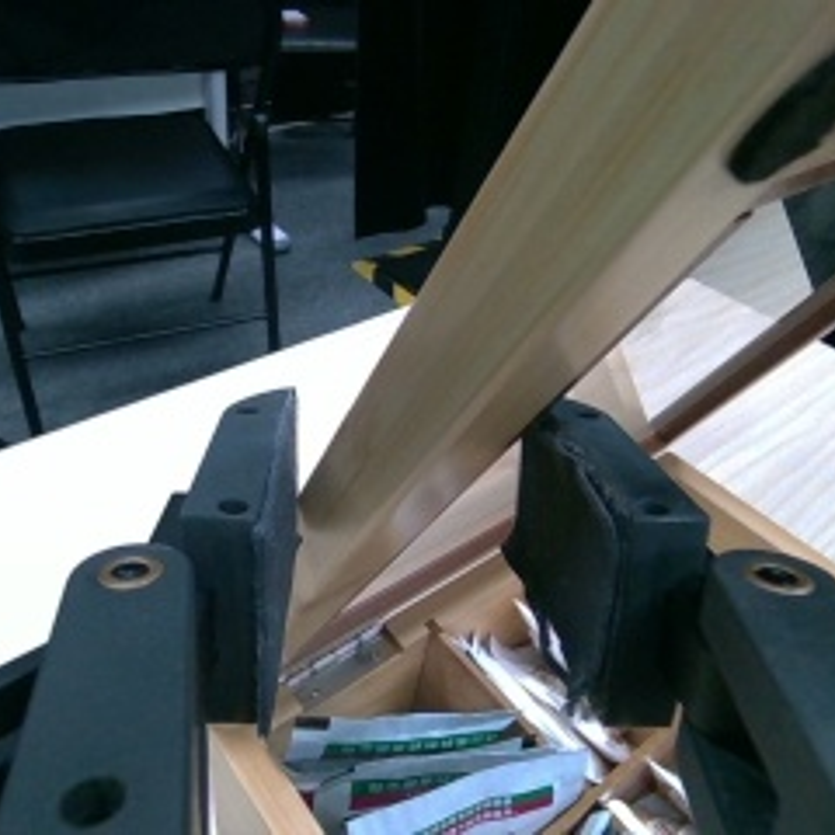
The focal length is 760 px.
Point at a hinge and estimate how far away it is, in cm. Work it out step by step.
Pixel: (370, 648)
Endpoints: (296, 695), (387, 637)
Span in pixels = √((387 - 296)² + (695 - 637)²) = 108 px
Actual span ≈ 3.5 cm
Distance = focal length × actual span / span in pixels = 760 × 3.5 / 108 = 24.6 cm
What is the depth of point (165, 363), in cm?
153.8
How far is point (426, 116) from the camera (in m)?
1.674
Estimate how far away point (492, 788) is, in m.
0.205
